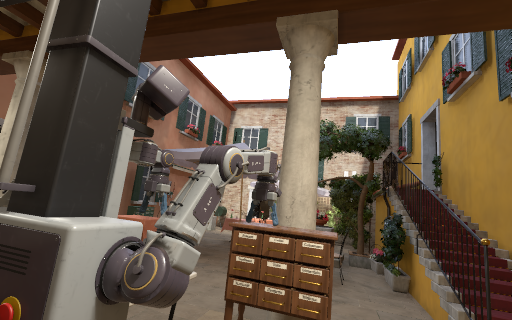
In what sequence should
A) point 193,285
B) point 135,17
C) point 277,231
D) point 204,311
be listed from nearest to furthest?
point 135,17, point 277,231, point 204,311, point 193,285

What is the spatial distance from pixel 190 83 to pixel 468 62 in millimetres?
8607

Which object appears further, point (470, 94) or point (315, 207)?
point (470, 94)

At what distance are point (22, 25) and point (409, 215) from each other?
644.5cm

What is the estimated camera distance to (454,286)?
9.542 ft

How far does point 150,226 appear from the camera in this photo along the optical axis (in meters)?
5.133

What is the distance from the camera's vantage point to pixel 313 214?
171.2cm

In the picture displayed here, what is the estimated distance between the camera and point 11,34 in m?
2.934

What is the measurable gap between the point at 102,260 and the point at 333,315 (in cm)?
346.3

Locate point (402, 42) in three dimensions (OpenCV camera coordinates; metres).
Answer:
(6.166, -4.945, 10.777)

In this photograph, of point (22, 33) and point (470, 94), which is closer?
point (22, 33)

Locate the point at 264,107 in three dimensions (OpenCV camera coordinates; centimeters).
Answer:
(44.9, -277.6, 1353.8)

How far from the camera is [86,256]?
404 millimetres

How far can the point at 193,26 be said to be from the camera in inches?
86.59

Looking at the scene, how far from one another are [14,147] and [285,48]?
6.775 ft

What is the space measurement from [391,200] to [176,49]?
598.9 cm

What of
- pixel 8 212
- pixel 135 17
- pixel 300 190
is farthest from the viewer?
pixel 300 190

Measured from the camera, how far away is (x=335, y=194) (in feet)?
24.656

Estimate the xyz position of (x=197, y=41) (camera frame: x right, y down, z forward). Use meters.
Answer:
(-0.530, -1.074, 2.320)

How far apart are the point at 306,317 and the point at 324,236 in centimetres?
39.0

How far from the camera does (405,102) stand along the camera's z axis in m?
10.349

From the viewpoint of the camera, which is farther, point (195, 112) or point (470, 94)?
point (195, 112)

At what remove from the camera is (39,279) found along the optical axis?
0.377m
